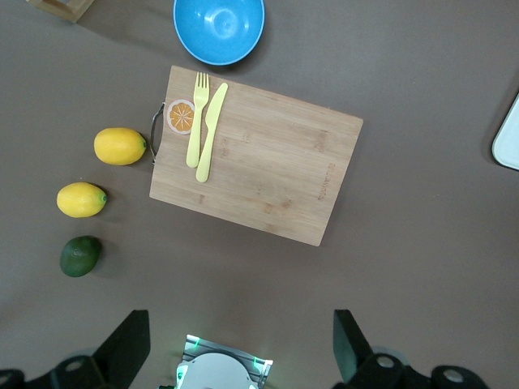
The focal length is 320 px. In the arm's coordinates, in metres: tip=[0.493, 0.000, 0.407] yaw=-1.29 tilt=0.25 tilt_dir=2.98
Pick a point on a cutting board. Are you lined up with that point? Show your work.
Cutting board: pixel (284, 149)
Going straight down, the gripper lands at: (280, 162)
Gap right in the picture ≈ 0.006 m
Gap up in the picture ≈ 0.022 m
Picture right, in the arm's axes = (cos(yaw), sin(yaw)) = (cos(-1.29), sin(-1.29)) = (0.277, -0.961)
Picture up, in the arm's axes = (-sin(yaw), cos(yaw)) = (0.961, 0.277)
Move = gap right · picture right + gap up · picture up = 0.006 · (0.277, -0.961) + 0.022 · (0.961, 0.277) = (0.023, 0.000) m
Target = tip + move = (0.493, 0.000) + (0.023, 0.000) = (0.516, 0.000) m
Distance to move = √(0.023² + 0.000²) = 0.023 m
Lined up (within 0.02 m)? 0.023 ≥ 0.02, so no
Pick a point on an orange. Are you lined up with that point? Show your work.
Orange: pixel (181, 109)
Going straight down, the gripper lands at: (280, 162)
Gap right in the picture ≈ -0.167 m
Gap up in the picture ≈ 0.091 m
Picture right, in the arm's axes = (cos(yaw), sin(yaw)) = (cos(-1.29), sin(-1.29)) = (0.277, -0.961)
Picture up, in the arm's axes = (-sin(yaw), cos(yaw)) = (0.961, 0.277)
Move = gap right · picture right + gap up · picture up = -0.167 · (0.277, -0.961) + 0.091 · (0.961, 0.277) = (0.041, 0.186) m
Target = tip + move = (0.493, 0.000) + (0.041, 0.186) = (0.534, 0.186) m
Distance to move = √(0.041² + 0.186²) = 0.190 m
Lined up (within 0.02 m)? 0.190 ≥ 0.02, so no
